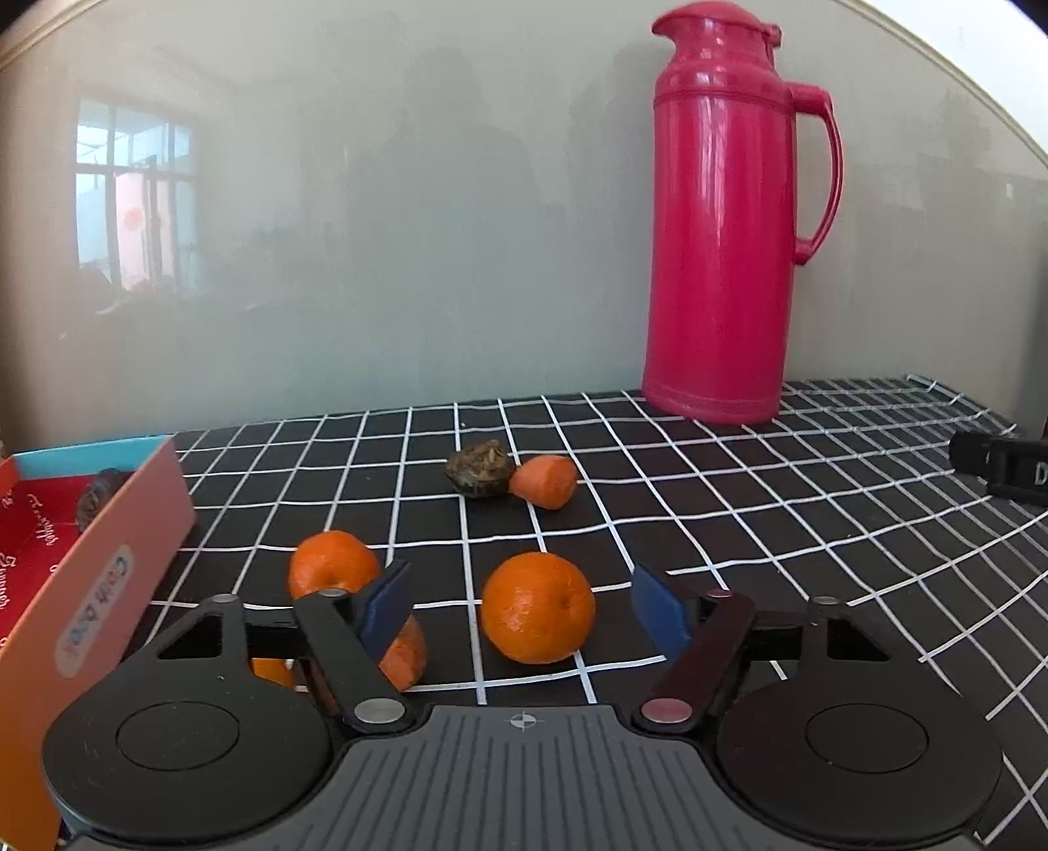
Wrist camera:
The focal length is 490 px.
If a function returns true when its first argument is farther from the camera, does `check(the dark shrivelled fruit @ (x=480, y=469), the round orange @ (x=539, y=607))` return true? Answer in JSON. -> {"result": "yes"}
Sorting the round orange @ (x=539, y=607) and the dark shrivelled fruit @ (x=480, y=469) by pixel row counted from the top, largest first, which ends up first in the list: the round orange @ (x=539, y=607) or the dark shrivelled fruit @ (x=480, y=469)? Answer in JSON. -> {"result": "the round orange"}
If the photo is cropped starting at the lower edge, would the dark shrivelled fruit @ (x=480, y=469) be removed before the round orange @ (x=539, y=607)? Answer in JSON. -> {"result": "no"}
